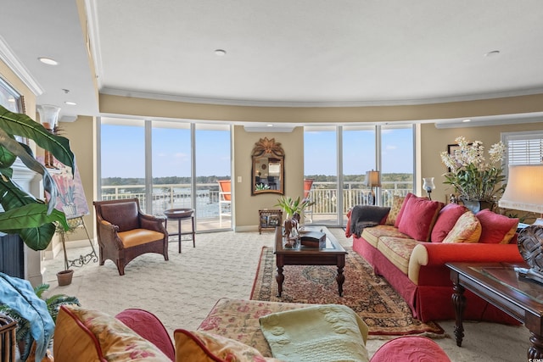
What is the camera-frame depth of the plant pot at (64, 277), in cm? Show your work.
Edges: (64, 270), (64, 286)
Real size across the line of sight ≈ 18.5 cm
Apparent size = 286 - 270 = 16 px
Focal length ≈ 270 px
Depth = focal length · real size / apparent size = 270 · 18.5 / 16 = 312.2 cm
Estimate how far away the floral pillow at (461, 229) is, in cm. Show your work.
Edges: (442, 241), (478, 240)
Real size across the line of sight ≈ 31.7 cm
Apparent size = √((478 - 442)² + (241 - 240)²) = 36 px
Depth = focal length · real size / apparent size = 270 · 31.7 / 36 = 237.8 cm
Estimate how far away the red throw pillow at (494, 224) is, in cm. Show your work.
Edges: (478, 219), (518, 219)
Real size across the line of sight ≈ 33.6 cm
Apparent size = 518 - 478 = 40 px
Depth = focal length · real size / apparent size = 270 · 33.6 / 40 = 226.8 cm
